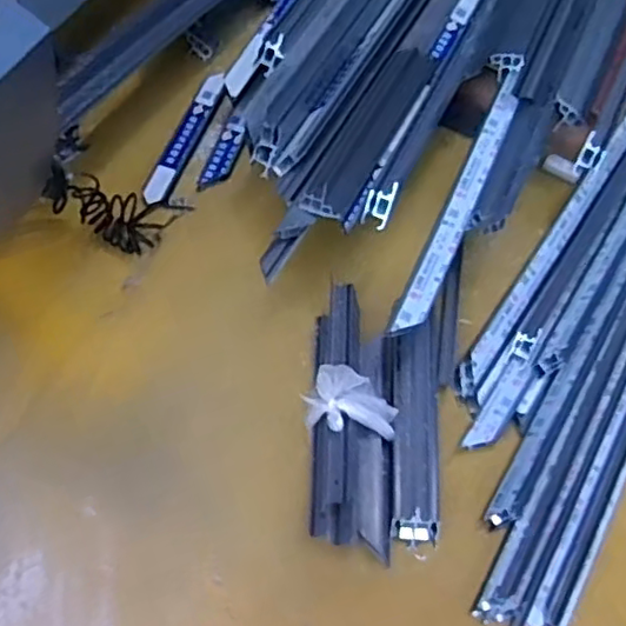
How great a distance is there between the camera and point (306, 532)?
1457 mm

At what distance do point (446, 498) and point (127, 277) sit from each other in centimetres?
92.5

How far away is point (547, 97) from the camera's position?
1898mm

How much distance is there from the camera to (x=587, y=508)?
5.071 feet

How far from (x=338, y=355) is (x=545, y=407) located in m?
0.497

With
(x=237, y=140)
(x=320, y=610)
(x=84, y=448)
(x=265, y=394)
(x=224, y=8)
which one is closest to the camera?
(x=320, y=610)

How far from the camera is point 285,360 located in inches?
70.95

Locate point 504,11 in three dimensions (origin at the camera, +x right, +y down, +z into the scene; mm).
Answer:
(486, -760, 1946)

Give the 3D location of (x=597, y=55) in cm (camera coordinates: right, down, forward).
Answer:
(74.7, -66.9, 200.3)

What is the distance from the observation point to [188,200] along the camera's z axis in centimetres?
192.9

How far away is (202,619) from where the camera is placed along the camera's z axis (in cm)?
138.5

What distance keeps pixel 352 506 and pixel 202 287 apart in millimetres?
681

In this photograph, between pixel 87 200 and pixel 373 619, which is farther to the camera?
pixel 87 200

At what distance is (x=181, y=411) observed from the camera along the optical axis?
5.697ft

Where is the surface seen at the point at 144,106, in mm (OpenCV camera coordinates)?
(-474, -572, 2097)

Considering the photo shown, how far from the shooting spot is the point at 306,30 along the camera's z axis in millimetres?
1914

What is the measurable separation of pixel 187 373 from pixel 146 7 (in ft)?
3.376

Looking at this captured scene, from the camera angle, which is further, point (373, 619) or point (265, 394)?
point (265, 394)

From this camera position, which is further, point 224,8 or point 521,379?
point 224,8

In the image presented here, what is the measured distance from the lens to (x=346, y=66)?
185.0cm

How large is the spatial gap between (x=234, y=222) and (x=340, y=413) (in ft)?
2.072

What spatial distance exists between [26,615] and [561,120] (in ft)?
5.623

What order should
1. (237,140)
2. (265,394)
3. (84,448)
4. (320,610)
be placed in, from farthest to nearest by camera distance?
(237,140) → (265,394) → (84,448) → (320,610)
